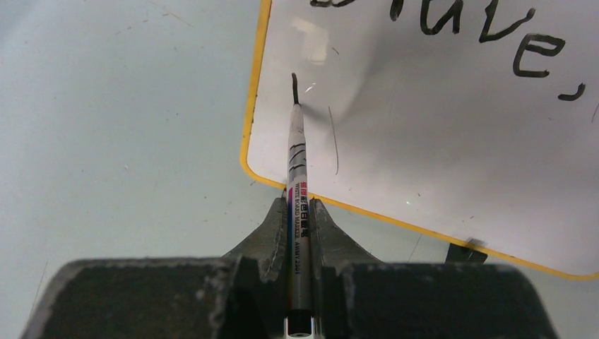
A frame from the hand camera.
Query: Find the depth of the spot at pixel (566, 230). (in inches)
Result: 8.1
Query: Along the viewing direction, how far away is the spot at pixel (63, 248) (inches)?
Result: 9.9
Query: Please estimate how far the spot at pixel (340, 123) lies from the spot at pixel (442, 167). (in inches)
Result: 2.8
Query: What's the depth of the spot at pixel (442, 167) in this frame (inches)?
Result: 7.7
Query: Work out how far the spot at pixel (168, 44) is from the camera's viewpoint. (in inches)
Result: 10.9
